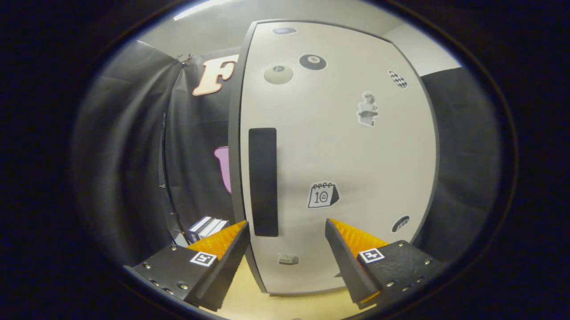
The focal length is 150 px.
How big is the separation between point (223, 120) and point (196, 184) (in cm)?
35.8

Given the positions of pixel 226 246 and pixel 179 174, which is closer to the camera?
pixel 226 246

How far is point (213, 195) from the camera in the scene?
59.5 cm

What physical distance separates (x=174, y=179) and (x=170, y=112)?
1.306 feet

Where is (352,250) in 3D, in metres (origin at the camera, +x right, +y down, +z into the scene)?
(0.046, 0.070, 0.080)

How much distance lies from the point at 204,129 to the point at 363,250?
2.298 feet

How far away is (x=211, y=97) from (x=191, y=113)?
5.20 inches

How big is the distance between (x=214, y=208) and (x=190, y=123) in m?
0.472

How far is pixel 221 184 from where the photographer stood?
1.951ft

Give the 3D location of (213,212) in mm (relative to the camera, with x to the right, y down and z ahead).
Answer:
(-355, 254, 599)

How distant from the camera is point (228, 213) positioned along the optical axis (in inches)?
23.85

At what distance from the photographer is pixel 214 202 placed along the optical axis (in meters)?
0.597

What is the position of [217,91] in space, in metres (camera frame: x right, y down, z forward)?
(-0.334, -0.406, 0.548)

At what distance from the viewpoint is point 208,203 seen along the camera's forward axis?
59.5 cm

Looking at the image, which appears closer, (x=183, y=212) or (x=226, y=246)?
(x=226, y=246)

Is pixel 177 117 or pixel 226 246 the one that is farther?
pixel 177 117

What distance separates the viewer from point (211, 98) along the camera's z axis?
55.0 centimetres

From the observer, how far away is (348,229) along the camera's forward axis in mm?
115

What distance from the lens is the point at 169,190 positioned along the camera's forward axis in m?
0.558

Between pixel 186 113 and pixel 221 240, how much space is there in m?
0.722

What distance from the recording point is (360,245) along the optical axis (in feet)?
0.277
